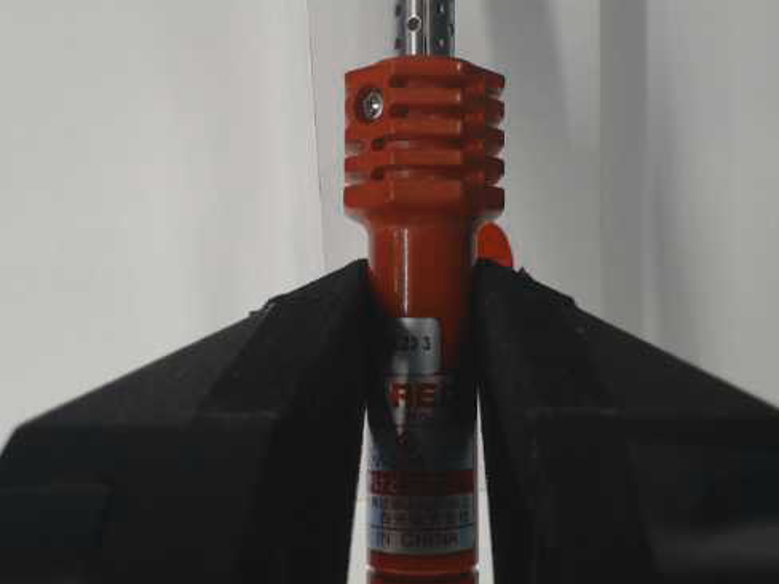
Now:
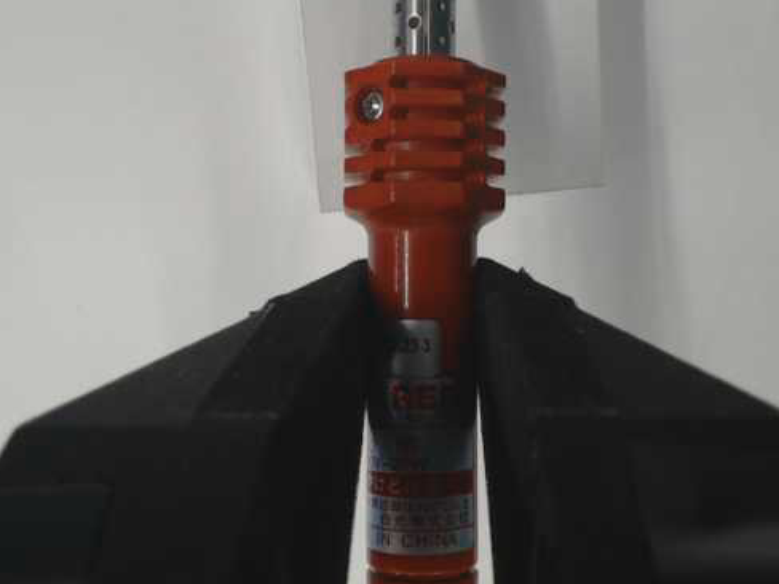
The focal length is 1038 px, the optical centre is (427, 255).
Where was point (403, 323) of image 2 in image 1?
moved
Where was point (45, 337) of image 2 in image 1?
out of view
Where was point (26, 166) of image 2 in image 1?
hidden
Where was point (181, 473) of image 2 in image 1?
on the gripper
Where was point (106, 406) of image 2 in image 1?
on the gripper
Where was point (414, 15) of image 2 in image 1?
moved
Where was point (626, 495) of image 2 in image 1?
on the gripper
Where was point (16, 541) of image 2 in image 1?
on the gripper
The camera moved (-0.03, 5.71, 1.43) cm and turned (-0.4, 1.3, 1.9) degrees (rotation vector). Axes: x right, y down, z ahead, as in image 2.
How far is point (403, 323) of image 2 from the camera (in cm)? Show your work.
Same point in image 1: it moved, so can't triangulate
Depth: about 14.9 cm
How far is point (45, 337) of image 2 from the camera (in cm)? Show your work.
Same point in image 1: out of view, so can't triangulate
Depth: about 21.3 cm
